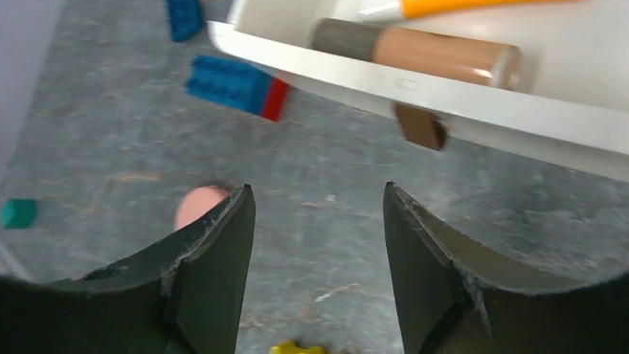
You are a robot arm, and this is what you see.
After spinning the image a full circle, would the blue brick at column 185, row 17 lie left or right of centre?
[A] right [B] left
B
Starting from the centre of the picture, which direction leads toward the blue brick at column 185, row 17, left or right?
[A] left [B] right
A
